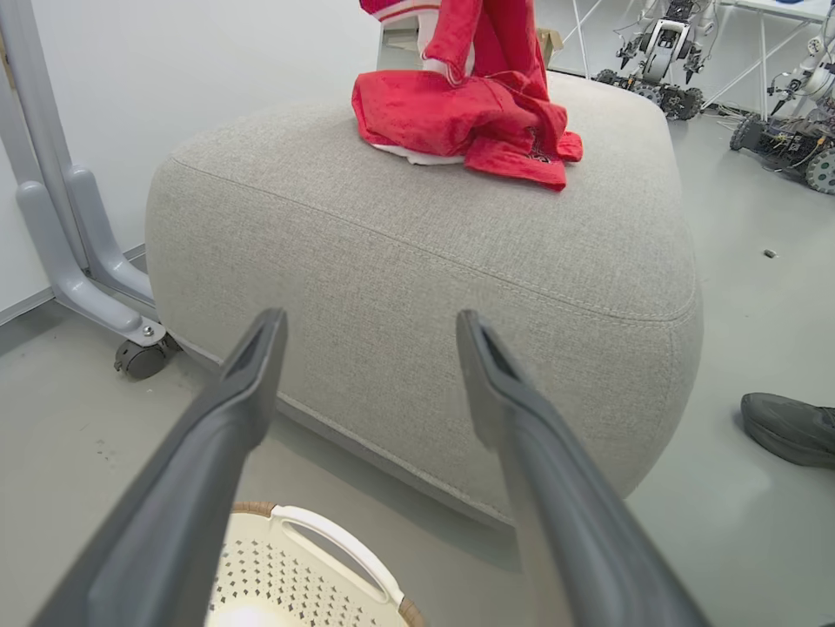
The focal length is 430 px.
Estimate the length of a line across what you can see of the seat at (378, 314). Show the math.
Physical size ≈ 55.3 cm
Endpoints: (177, 337), (700, 279)
Size in pixels = √((700 - 177)² + (337 - 279)²) = 526 px
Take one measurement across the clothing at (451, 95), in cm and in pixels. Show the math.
Physical size ≈ 19.1 cm
Endpoints: (352, 95), (549, 95)
Size in pixels = 549 - 352 = 197 px
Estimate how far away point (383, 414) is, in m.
0.416
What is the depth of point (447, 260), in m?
0.343
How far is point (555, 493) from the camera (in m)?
0.073
